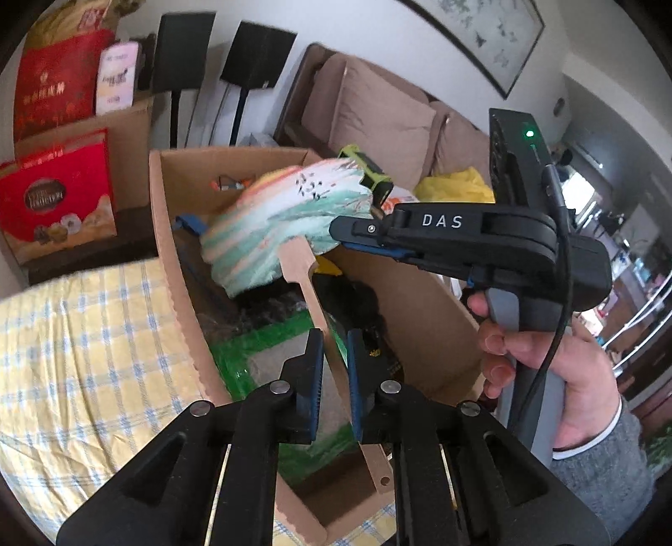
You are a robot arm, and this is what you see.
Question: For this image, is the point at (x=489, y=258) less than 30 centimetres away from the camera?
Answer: Yes.

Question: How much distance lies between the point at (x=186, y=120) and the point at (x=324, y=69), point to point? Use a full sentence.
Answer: Between the point at (x=186, y=120) and the point at (x=324, y=69), the distance is 54.0 centimetres.

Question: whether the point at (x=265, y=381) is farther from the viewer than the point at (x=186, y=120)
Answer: No.

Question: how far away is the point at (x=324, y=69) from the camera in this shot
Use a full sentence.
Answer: The point at (x=324, y=69) lies at roughly 74.3 centimetres from the camera.

